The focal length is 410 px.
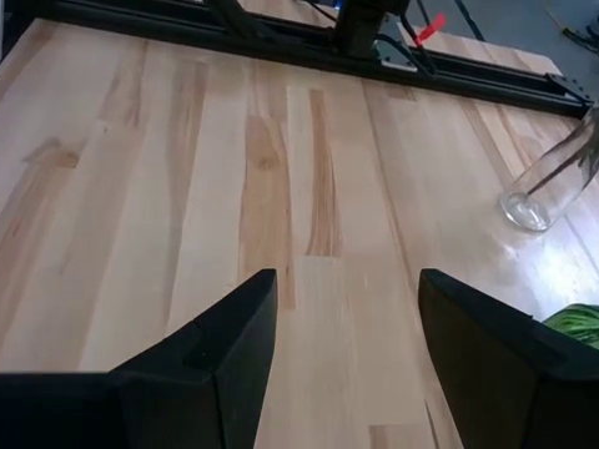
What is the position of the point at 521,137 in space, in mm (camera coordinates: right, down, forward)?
(289, -113, 513)

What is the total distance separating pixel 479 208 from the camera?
0.410 m

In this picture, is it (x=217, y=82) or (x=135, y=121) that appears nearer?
(x=135, y=121)

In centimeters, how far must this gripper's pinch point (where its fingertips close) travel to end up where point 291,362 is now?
18.2

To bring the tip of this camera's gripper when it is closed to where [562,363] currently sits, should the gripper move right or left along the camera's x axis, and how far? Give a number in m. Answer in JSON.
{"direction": "right", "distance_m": 0.023}

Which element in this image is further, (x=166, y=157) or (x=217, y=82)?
(x=217, y=82)

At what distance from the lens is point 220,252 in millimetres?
314

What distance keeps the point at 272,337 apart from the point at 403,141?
0.394 m

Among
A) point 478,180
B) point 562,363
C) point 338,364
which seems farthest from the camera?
point 478,180

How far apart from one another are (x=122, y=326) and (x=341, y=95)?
349 millimetres

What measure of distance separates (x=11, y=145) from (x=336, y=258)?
278mm

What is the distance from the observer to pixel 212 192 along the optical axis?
35.0cm

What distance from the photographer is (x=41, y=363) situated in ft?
0.801

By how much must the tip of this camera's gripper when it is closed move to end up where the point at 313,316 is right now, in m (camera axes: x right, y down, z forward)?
(-0.005, 0.049, 0.189)

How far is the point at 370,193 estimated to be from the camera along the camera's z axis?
38.9cm

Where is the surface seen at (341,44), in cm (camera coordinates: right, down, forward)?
(5.2, -22.3, 49.8)

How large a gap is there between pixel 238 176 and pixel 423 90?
1.009 ft

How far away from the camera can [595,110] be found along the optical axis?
0.325 m

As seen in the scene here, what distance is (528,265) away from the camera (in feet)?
1.231

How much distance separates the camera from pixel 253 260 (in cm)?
31.7

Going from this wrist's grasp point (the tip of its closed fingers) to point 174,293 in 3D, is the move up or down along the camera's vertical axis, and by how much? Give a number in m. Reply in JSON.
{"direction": "down", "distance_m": 0.031}

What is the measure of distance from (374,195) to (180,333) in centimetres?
33.5

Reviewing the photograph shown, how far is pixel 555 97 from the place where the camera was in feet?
1.868

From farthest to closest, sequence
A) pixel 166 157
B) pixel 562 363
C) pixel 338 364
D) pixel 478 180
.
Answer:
pixel 478 180
pixel 166 157
pixel 338 364
pixel 562 363

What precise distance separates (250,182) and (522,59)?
1.876 ft

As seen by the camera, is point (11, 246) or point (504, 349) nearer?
point (504, 349)

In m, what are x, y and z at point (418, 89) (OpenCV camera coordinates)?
(0.159, -0.181, 0.532)
